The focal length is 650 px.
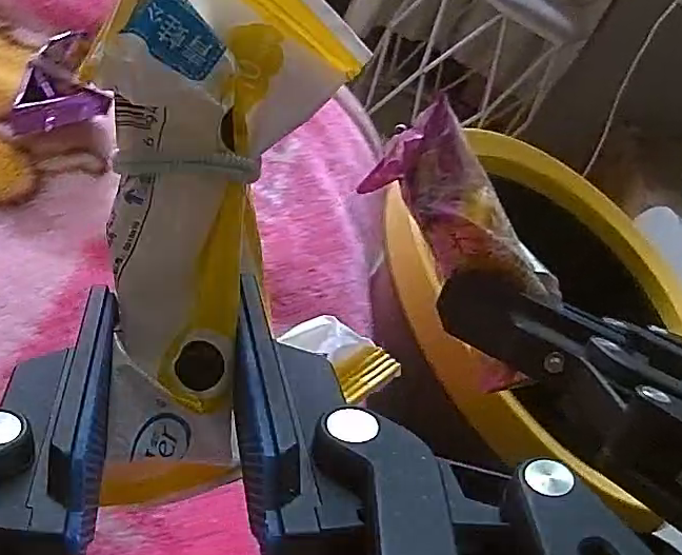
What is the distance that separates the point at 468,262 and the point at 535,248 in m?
0.308

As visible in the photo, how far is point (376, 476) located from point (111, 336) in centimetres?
5.1

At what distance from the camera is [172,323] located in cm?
10.5

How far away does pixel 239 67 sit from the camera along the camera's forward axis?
10.4 cm

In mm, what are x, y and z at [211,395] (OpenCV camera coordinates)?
(-21, 20, 107)

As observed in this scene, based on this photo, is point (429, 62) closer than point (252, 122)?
No

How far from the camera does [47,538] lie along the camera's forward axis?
0.066 m

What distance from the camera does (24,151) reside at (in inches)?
9.80

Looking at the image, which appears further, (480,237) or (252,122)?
(480,237)

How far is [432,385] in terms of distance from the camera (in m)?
0.279

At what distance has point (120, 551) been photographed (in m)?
0.179

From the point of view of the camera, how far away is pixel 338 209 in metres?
0.335

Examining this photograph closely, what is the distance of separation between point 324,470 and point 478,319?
97mm

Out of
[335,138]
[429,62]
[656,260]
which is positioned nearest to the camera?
[335,138]

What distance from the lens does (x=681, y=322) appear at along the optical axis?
16.22 inches

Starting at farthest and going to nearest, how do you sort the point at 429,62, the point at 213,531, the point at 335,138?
the point at 429,62, the point at 335,138, the point at 213,531

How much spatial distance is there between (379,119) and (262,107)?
1.256 meters

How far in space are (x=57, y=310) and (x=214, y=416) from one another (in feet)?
0.433

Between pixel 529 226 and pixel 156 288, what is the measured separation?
1.274 feet

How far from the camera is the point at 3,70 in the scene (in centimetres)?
27.1

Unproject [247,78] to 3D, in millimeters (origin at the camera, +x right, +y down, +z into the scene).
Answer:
(-15, -33, 105)

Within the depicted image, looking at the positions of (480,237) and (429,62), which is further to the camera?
(429,62)

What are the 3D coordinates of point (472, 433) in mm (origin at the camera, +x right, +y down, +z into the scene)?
(58, 67, 269)
